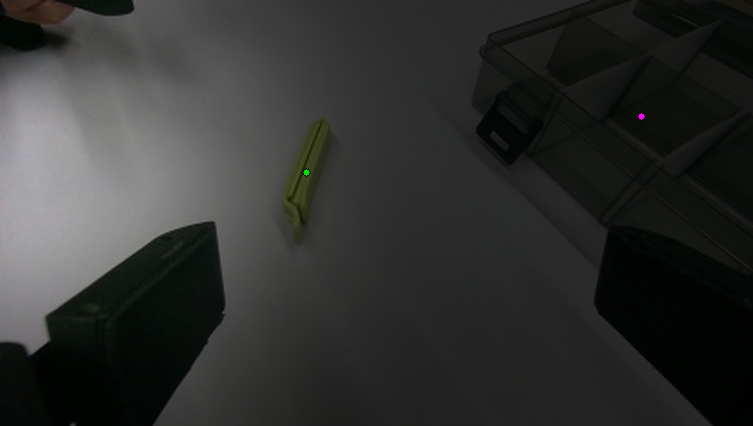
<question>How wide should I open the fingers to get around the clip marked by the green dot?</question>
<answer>My estimate is 1.3 centimetres.</answer>
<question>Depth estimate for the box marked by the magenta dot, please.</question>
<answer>About 20.1 centimetres from the camera.</answer>
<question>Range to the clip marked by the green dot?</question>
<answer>Close to 17.3 centimetres.</answer>
